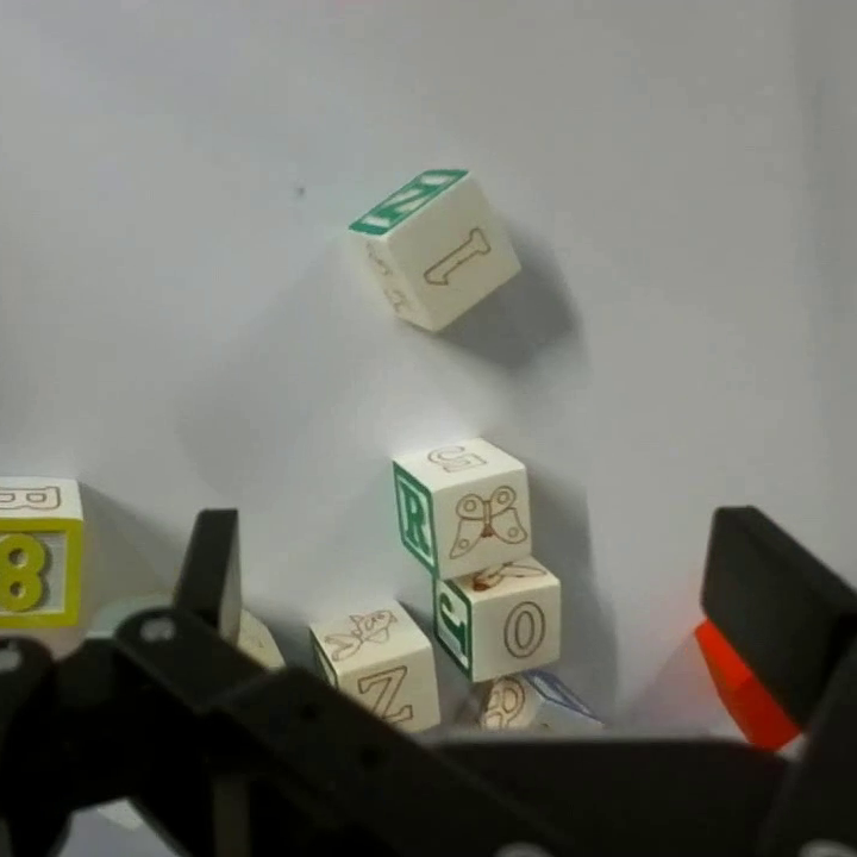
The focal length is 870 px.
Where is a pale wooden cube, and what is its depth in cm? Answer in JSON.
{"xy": [431, 245], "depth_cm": 22.5}
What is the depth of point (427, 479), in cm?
25.5
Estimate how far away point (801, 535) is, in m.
0.330
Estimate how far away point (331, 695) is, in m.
0.095
